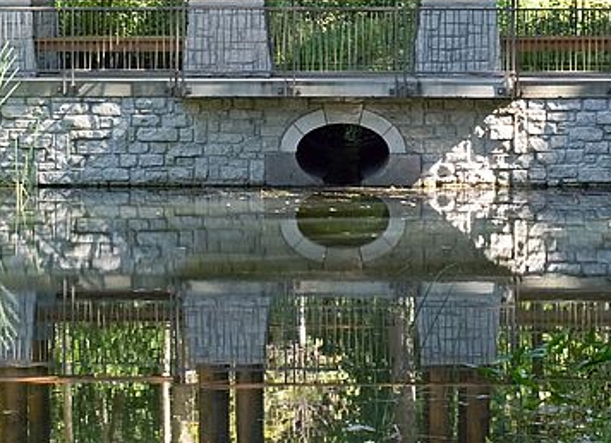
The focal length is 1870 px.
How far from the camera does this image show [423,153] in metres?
20.3

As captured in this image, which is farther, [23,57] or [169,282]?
[23,57]

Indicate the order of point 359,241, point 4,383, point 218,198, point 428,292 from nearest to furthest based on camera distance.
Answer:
point 4,383
point 428,292
point 359,241
point 218,198

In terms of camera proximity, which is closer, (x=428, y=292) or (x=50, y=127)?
(x=428, y=292)

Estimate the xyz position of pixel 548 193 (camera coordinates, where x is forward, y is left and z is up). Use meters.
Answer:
(19.78, -2.56, 0.30)

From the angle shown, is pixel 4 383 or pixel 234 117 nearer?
pixel 4 383

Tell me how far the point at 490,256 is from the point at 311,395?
5434 millimetres

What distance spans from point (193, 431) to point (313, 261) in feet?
19.0

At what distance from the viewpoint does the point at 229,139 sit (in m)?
20.3

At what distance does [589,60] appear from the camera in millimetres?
20942

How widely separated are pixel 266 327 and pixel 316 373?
4.85 feet

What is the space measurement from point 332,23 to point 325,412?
11812mm

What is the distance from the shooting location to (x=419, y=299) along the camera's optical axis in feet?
40.8

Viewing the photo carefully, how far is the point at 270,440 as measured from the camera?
333 inches

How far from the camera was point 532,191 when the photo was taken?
19.9 metres

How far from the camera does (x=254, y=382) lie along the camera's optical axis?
9.76 metres

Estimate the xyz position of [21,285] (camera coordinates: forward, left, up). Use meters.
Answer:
(13.13, 2.00, -0.45)

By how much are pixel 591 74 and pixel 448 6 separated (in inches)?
68.8

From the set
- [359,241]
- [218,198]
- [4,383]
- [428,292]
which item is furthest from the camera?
[218,198]

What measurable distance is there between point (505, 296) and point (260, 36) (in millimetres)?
8254

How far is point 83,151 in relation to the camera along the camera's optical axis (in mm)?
20177

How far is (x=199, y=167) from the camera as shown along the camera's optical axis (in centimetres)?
2030

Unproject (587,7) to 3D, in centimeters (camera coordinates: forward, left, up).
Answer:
(2130, -322, 244)
